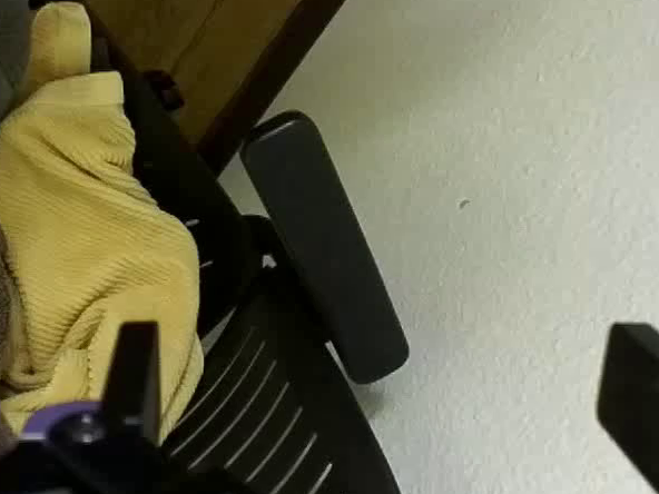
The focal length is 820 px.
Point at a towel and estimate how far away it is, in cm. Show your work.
Location: (101, 252)
Opposite edges: (0, 224), (170, 215)
Size in pixels = √((170 - 0)² + (224 - 215)²) = 170 px
Real size ≈ 13.6 cm
Distance from the camera = focal length × real size / size in pixels = 820 × 13.6 / 170 = 65.6 cm
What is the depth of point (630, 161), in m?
0.664
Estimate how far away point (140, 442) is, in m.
0.114
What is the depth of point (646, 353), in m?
0.145
